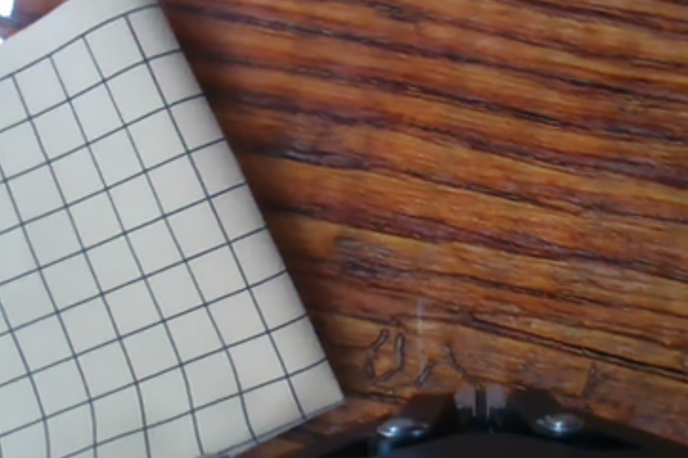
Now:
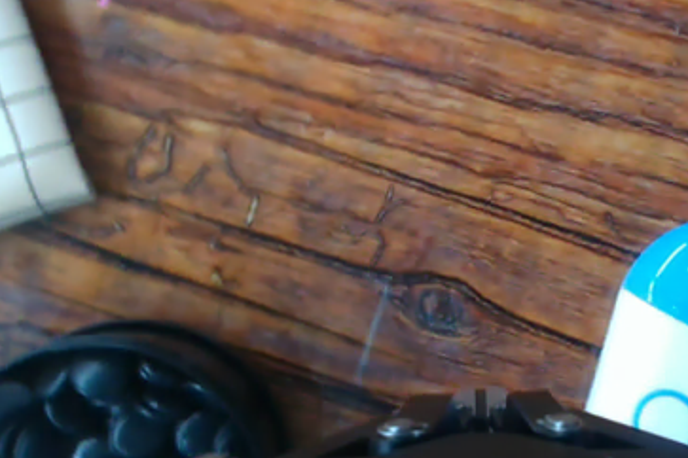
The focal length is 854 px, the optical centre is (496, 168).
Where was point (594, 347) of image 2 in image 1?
out of view
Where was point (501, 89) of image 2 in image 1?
[681, 270]
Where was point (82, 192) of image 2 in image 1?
[338, 399]
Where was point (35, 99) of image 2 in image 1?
[294, 324]
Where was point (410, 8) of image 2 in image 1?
[597, 206]
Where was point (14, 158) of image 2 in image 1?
[281, 378]
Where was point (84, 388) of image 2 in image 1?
out of view
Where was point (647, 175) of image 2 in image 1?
out of view
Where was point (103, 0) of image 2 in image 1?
[335, 223]
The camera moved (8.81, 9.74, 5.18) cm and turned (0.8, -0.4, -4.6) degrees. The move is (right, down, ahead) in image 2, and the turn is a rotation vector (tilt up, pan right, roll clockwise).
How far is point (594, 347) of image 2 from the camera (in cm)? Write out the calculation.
Same point in image 1: out of view, so can't triangulate
Depth by eye ~ 36.8 cm
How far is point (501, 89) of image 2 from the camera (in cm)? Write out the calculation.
Same point in image 1: (681, 270)
Lens distortion: small
With the camera's turn undone = (681, 270) rotated by (-0.8, 0.4, 4.6) degrees = (678, 297)
Disparity in y = 297 - 89 = 208 px
Pixels from centre = 297 - 168 = 129 px
Depth = (focal length * move down - pixels from centre * move ahead) / disparity = (854 * 9.74 - 129 * 5.18) / 208 = (8317.96 - 668.22) / 208 = 7649.74 / 208 = 36.8 cm
